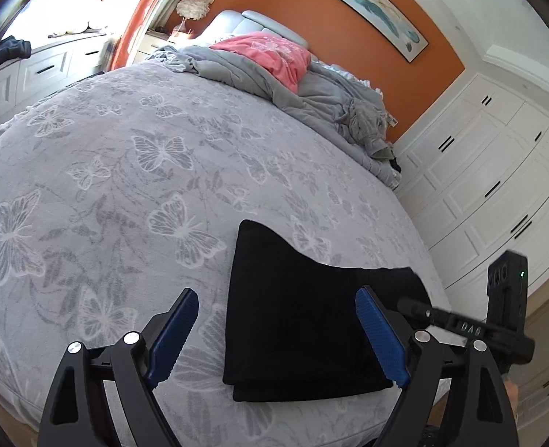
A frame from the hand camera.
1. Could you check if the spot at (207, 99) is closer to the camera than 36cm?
no
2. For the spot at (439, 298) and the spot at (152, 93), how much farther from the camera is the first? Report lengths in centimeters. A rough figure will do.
roughly 31cm
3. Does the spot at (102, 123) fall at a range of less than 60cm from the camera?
yes
